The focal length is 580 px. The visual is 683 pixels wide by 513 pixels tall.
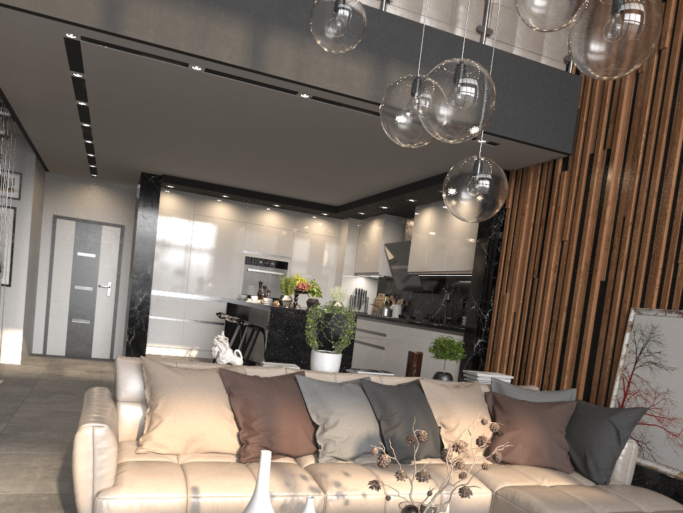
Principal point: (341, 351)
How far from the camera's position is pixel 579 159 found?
15.0ft

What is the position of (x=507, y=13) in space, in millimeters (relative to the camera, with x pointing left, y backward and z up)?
(-1248, -4395, 2546)

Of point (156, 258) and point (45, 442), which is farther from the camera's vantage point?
point (156, 258)

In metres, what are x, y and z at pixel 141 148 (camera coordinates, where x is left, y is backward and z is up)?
(2.14, -6.25, 2.17)

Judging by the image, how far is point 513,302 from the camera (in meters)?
5.18

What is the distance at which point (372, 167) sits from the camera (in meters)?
5.87

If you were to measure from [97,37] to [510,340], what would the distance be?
387 centimetres

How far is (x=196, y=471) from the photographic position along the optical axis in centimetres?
272

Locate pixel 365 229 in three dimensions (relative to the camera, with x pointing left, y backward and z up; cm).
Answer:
(-36, -858, 179)

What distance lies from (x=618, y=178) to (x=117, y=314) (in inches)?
287

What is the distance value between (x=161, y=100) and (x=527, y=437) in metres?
3.68

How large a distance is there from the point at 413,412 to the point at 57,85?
12.0 feet

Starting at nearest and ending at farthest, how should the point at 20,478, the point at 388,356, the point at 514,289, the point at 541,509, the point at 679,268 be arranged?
the point at 541,509
the point at 20,478
the point at 679,268
the point at 514,289
the point at 388,356

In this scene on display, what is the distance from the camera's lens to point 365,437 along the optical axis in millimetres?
3336

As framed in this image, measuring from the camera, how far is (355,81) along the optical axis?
3945mm

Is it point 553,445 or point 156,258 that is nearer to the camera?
point 553,445

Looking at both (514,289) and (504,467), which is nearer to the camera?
(504,467)

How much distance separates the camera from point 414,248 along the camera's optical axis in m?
7.15

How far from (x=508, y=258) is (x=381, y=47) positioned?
86.4 inches

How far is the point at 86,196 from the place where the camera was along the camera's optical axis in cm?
864

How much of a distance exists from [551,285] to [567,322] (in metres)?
0.37

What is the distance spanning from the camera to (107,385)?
6.80 m

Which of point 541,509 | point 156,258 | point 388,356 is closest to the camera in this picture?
point 541,509
